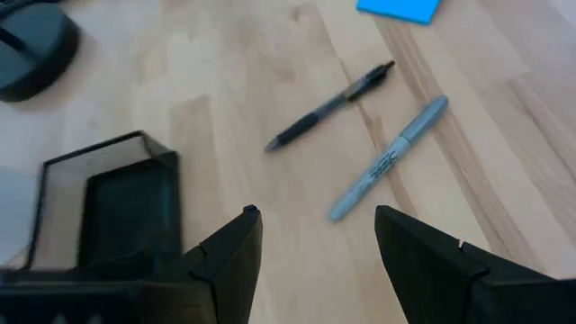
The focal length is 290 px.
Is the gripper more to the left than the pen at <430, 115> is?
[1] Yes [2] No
1
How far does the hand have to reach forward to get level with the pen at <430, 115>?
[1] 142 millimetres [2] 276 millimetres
1
